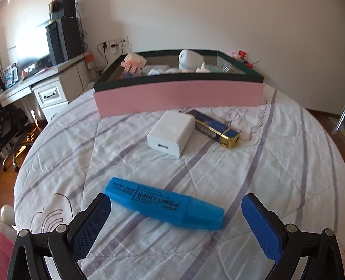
Input: what depth is the white charger block @ (171,133) at
Give it in meters.
Output: ~0.17 m
Input: How far back from the lens is the blue-and-gold rectangular case @ (214,128), in meters?
Output: ~0.19 m
Input: Please tell me the depth of pixel (172,101) as seen from the camera. Give it in meters.
Output: ~0.24 m
Input: i need the depth for the round table @ (281,175)
Give it in meters.
Output: ~0.14 m
Input: Please report the distance between the lens and the blue highlighter @ (164,205). Give it in meters.
Output: ~0.11 m
Input: Camera-wise, pixel (70,63) or pixel (293,75), which is closer?
Output: pixel (70,63)
